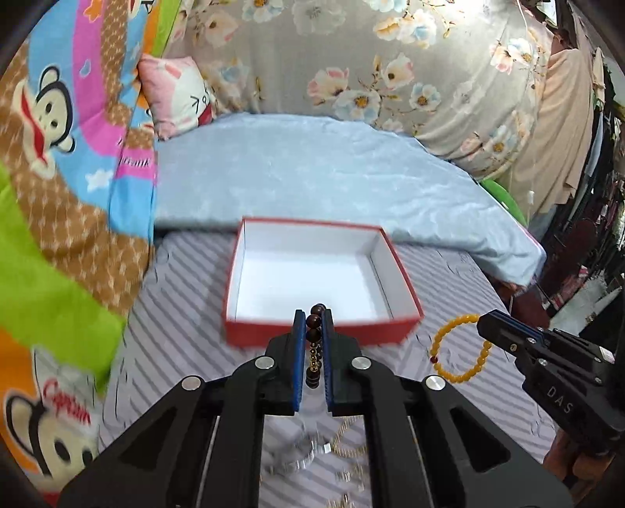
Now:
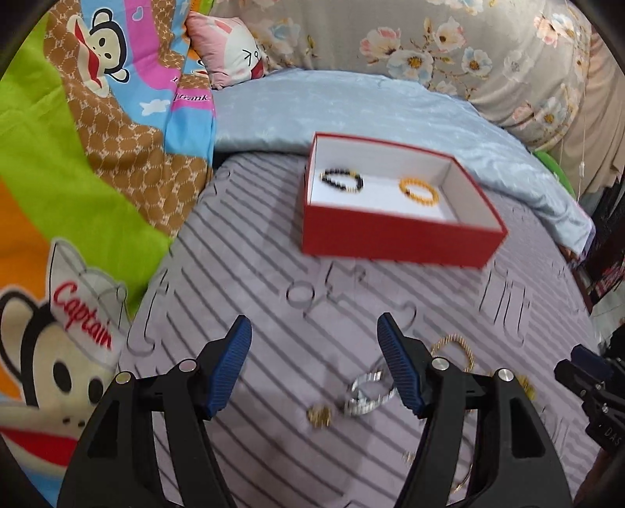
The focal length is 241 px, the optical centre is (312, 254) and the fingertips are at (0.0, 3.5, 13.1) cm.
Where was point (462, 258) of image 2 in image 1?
[379, 339]
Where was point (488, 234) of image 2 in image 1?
[400, 322]
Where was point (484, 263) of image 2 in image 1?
[403, 337]
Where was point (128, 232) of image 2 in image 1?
[86, 322]
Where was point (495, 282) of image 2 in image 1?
[414, 353]
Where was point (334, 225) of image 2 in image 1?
[250, 331]
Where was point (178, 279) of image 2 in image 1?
[133, 369]
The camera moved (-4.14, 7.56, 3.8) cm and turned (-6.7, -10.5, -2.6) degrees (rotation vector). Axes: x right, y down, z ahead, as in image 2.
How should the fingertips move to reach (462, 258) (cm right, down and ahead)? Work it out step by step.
In image 1: (379, 339)
Lens distortion: too large to triangulate
Depth by eye: about 23.5 cm
Right of the camera: about 16.9 cm
Down from the camera: about 0.5 cm
Offset = (right, down, depth) - fingertips = (16.9, 0.5, 23.5) - (0.0, 3.5, 13.1) = (16.9, -3.0, 10.4) cm
If I closed now, would that point be between the fingertips? no
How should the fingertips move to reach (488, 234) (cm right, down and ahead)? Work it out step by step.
In image 1: (400, 322)
Lens distortion: too large to triangulate
Depth by eye: about 20.2 cm
Right of the camera: about 18.4 cm
Down from the camera: about -2.1 cm
Offset = (right, down, depth) - fingertips = (18.4, -2.1, 20.2) - (0.0, 3.5, 13.1) = (18.4, -5.6, 7.1) cm
If I closed now, would that point be between the fingertips? no
